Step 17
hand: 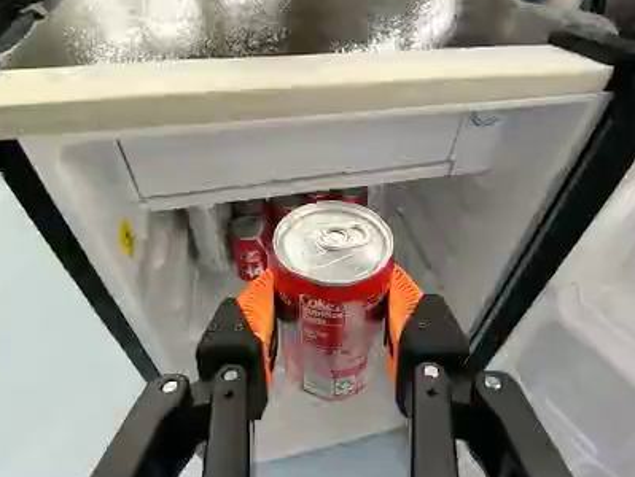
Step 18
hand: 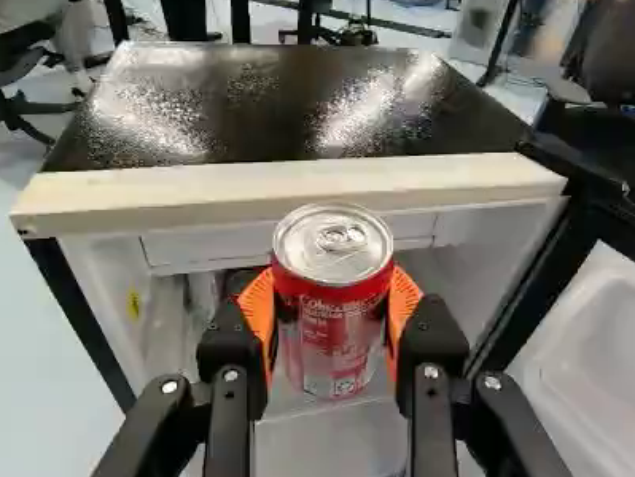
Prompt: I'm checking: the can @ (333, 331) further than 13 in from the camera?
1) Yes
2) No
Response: 2)

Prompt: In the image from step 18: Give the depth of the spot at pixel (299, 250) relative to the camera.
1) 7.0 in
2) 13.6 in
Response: 1)

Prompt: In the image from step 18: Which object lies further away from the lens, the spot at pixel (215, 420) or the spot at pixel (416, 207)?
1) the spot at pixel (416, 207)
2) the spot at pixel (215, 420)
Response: 1)

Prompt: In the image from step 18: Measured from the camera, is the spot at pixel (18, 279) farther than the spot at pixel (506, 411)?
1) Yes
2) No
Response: 1)

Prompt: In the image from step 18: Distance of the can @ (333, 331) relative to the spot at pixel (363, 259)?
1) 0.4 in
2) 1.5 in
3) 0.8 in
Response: 2)

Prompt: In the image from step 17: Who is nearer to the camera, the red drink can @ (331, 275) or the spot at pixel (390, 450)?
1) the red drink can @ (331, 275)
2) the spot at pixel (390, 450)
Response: 1)

